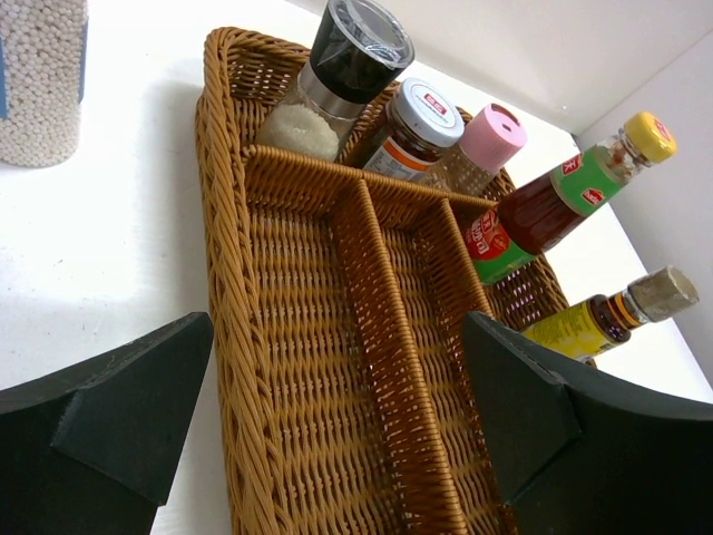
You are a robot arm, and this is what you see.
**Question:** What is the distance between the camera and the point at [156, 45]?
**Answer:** From where the picture was taken, the point at [156, 45] is about 357mm away.

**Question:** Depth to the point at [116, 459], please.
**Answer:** Along the camera's viewing axis, the point at [116, 459] is 91mm out.

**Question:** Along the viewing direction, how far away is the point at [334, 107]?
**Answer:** The point at [334, 107] has a depth from the camera of 284mm.

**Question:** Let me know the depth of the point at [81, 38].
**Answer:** Relative to the camera, the point at [81, 38] sits at a depth of 212mm.

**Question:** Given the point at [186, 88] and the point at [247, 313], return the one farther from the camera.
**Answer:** Of the two, the point at [186, 88] and the point at [247, 313], the farther is the point at [186, 88].

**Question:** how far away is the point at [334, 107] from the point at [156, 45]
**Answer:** The direct distance between the point at [156, 45] and the point at [334, 107] works out to 185mm.

